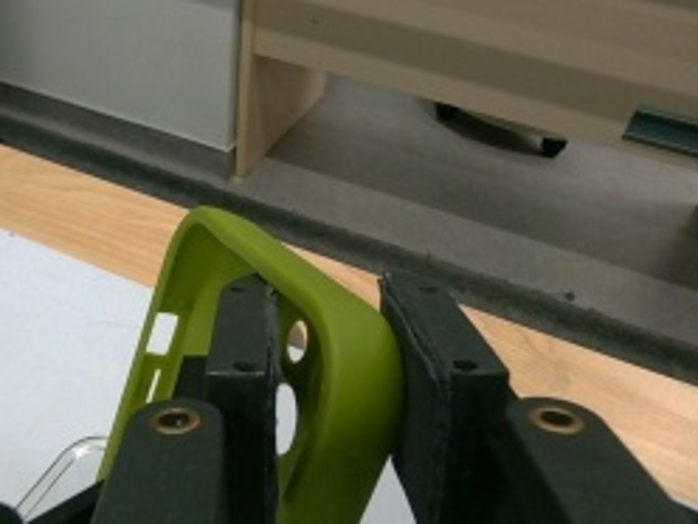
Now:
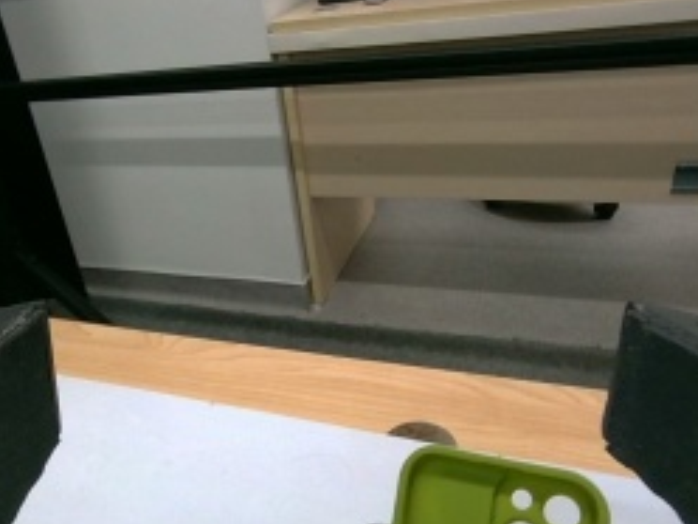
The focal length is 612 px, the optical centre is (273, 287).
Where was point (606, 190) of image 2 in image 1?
[561, 119]
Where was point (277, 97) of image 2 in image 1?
out of view
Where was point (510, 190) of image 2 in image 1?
[466, 96]
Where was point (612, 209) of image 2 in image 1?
[559, 147]
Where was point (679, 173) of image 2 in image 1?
[637, 119]
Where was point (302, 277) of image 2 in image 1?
[227, 143]
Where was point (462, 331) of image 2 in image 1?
[379, 236]
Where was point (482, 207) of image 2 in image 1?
[433, 113]
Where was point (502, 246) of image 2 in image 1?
[442, 160]
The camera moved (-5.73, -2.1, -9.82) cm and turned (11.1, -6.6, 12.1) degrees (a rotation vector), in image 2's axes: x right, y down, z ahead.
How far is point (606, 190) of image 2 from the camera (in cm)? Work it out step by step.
In image 1: (561, 119)
Lens distortion: small
With the camera's turn undone = (561, 119) rotated by (-11.1, 6.6, -12.1) degrees = (606, 171)
Disparity in y = 171 - 190 = -19 px
Pixels from centre = 171 - 287 = -116 px
Depth = (focal length * move down - pixels from centre * move ahead) / disparity = (612 * (-2.1) - (-116) * (-9.82)) / (-19) = (-1285.2 - 1139.12) / (-19) = -2424.32 / (-19) = 127.6 cm
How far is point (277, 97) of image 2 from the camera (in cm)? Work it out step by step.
In image 1: out of view, so can't triangulate
Depth: about 139.9 cm
